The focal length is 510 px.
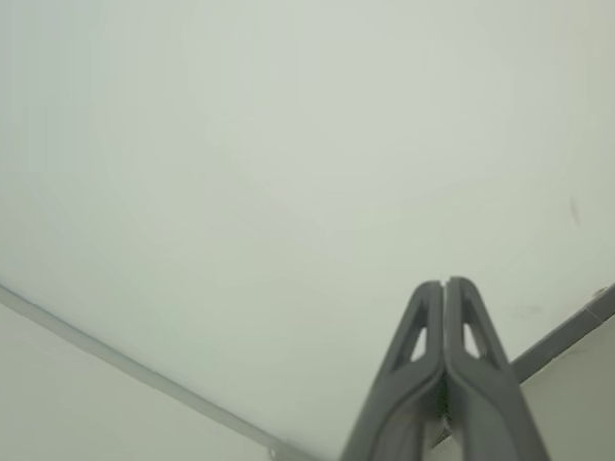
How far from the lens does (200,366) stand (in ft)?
3.60

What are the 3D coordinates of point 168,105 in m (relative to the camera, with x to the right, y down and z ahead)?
(-0.194, -0.177, 0.844)

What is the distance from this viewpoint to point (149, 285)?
1.02m

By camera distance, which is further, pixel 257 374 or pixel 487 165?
pixel 257 374

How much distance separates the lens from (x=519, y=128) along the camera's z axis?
722 millimetres

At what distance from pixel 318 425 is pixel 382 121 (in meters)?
0.68

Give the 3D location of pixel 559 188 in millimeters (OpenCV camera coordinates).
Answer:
(384, -71, 744)

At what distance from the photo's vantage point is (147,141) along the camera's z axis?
883mm

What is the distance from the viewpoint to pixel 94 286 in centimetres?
105.2

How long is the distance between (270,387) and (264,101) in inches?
22.93

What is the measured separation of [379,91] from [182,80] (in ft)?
0.92

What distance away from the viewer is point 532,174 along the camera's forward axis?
29.33 inches

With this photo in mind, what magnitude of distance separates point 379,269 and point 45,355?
2.150ft

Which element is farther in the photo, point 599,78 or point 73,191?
point 73,191

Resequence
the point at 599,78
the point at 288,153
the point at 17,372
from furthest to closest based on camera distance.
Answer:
the point at 17,372
the point at 288,153
the point at 599,78

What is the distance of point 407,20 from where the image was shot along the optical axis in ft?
2.31

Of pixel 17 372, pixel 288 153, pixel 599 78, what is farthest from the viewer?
pixel 17 372

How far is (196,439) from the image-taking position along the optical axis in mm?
1066

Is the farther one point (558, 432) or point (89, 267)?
point (89, 267)

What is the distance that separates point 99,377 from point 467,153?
2.690 ft

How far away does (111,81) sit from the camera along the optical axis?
0.84 metres

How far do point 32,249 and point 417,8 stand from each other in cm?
78.4

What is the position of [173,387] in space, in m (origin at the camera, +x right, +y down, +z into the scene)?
(-0.284, 0.337, 1.136)
